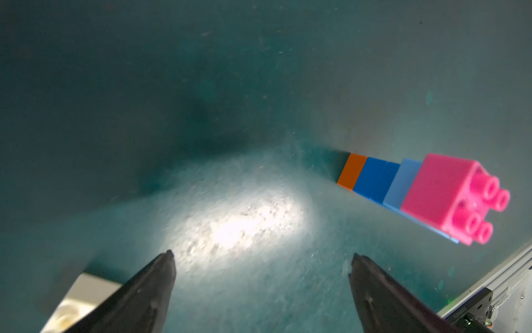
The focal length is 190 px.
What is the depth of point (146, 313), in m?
0.08
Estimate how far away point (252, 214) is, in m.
0.15
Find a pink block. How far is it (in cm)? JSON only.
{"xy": [453, 194], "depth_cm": 8.3}
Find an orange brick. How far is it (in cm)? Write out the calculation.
Position in the image: (355, 162)
Edges: (344, 187), (359, 155)
Size in the image = sqrt((359 - 344)^2 + (187 - 155)^2) = 35 px
Physical size ≈ 3.0 cm
Depth = focal length * physical size / size in the image = 190 * 3.0 / 35 = 16.3 cm
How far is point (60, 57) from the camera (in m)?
0.10
